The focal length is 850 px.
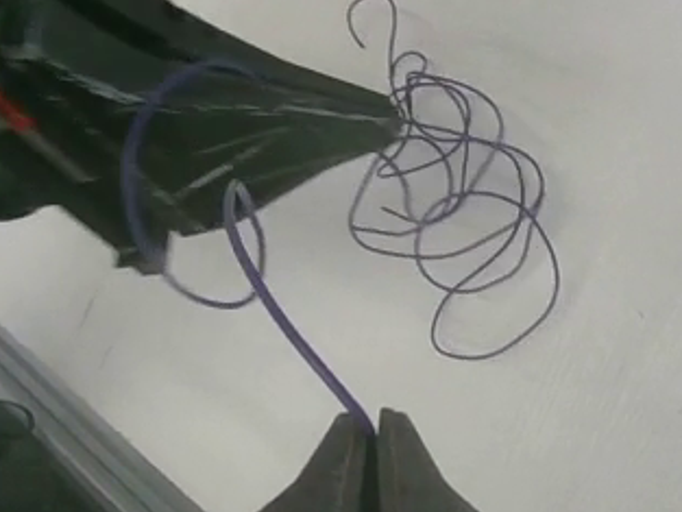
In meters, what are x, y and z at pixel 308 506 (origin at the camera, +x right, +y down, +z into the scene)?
(-0.004, 0.029, 0.097)

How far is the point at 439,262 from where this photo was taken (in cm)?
46.7

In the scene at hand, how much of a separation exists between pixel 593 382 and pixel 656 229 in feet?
0.258

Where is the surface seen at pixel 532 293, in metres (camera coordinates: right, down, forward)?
(0.098, 0.019, 0.430)

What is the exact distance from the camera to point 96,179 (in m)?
0.278

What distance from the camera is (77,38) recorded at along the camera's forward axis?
253 millimetres

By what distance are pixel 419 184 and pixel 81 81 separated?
0.265 metres

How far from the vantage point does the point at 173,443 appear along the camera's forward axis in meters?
0.557

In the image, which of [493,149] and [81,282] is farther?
[81,282]

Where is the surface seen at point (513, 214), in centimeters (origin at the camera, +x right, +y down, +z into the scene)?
(9.1, -2.1, 44.8)

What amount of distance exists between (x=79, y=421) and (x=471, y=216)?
33.6 centimetres

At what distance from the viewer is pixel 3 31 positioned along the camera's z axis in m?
0.246

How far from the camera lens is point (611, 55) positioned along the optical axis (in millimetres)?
439

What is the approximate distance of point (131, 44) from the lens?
0.879 feet

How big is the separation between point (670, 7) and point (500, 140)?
0.105m

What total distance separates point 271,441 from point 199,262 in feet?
0.458

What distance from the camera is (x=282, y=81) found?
283 mm

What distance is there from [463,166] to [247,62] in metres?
0.216

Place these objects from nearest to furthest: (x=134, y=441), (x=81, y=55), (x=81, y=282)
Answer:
1. (x=81, y=55)
2. (x=134, y=441)
3. (x=81, y=282)

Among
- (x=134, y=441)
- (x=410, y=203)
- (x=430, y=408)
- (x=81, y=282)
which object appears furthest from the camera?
(x=81, y=282)

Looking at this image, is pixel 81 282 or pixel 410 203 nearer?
pixel 410 203

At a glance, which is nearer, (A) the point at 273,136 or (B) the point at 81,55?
(B) the point at 81,55

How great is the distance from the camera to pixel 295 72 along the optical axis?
0.288 meters
